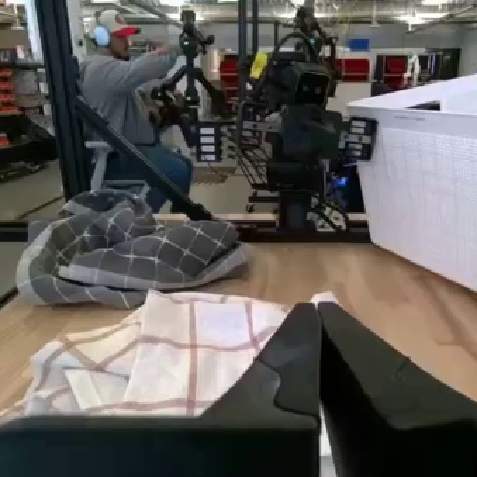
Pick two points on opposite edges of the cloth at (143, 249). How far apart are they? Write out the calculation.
True span ≈ 27.7 cm
Edge pixels: (30, 244), (245, 254)
Apparent span = √((245 − 30)² + (254 − 244)²) = 215 px
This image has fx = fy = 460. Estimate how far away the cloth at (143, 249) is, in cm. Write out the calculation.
Depth = focal length × true span ÷ apparent span = 460 × 27.7 ÷ 215 = 59.3 cm
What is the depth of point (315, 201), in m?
0.755
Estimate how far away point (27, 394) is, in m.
0.359
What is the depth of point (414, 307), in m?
0.515
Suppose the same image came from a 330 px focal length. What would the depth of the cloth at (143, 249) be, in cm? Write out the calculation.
Depth = focal length × true span ÷ apparent span = 330 × 27.7 ÷ 215 = 42.5 cm
